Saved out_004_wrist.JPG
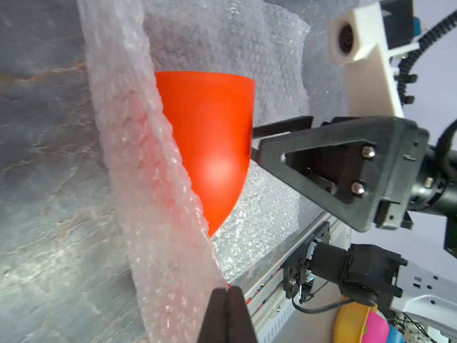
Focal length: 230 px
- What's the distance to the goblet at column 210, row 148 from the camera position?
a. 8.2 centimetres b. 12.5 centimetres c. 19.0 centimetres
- b. 12.5 centimetres
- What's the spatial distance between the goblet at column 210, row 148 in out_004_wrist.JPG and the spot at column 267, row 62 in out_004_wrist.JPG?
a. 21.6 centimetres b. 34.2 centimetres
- a. 21.6 centimetres
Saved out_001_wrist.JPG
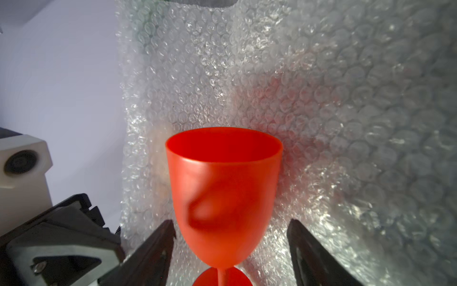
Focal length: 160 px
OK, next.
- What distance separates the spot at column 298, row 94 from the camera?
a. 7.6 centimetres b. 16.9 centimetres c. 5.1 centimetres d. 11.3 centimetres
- d. 11.3 centimetres
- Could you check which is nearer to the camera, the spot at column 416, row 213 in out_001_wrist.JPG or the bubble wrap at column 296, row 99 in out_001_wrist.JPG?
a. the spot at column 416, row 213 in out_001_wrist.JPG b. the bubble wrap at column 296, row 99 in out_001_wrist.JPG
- a. the spot at column 416, row 213 in out_001_wrist.JPG
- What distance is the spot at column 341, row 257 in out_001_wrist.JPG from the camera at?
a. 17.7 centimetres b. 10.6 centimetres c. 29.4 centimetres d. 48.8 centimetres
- b. 10.6 centimetres
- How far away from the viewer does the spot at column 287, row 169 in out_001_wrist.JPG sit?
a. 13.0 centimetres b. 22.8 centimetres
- a. 13.0 centimetres
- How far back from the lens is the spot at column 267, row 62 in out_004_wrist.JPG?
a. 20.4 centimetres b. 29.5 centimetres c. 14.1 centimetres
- b. 29.5 centimetres
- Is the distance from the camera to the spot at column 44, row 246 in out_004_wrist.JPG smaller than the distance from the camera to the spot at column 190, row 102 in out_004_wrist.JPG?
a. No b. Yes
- a. No
